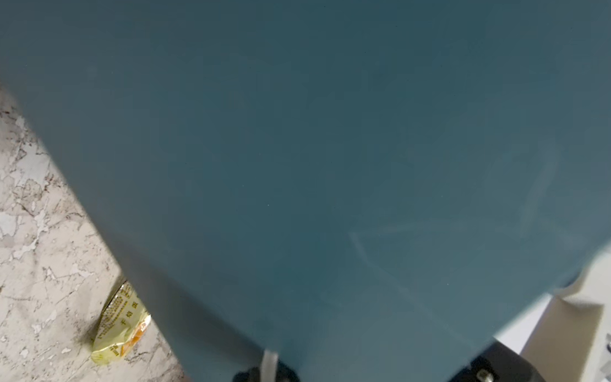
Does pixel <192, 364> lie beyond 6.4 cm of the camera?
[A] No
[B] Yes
B
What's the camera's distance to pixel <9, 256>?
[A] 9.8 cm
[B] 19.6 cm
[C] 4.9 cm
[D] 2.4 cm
B
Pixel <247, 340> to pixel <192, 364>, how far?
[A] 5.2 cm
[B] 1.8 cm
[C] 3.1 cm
C
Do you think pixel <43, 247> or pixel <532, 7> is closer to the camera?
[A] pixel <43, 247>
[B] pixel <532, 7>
B
